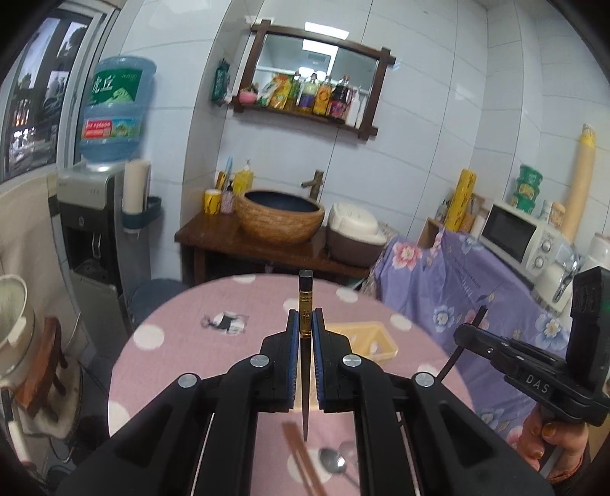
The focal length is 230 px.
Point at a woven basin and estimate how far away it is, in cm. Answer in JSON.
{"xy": [272, 216], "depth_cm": 84.5}
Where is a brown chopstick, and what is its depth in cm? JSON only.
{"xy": [299, 451], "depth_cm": 27.1}
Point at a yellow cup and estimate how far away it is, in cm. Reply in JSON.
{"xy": [212, 197], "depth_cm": 104.3}
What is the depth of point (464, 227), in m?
1.107
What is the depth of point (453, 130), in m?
1.080
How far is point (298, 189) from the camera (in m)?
1.233
